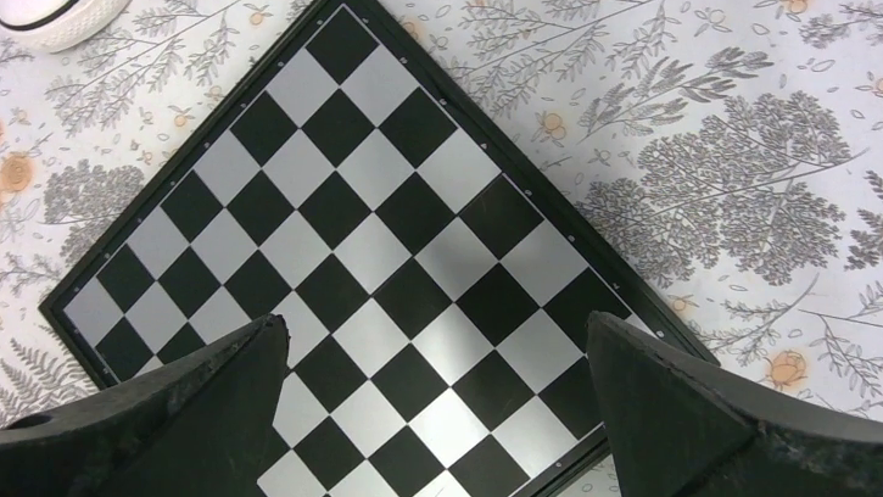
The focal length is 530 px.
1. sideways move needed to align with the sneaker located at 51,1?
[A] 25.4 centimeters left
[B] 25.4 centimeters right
[A] 25.4 centimeters left
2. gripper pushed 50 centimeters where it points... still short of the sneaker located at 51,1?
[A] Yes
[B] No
[B] No
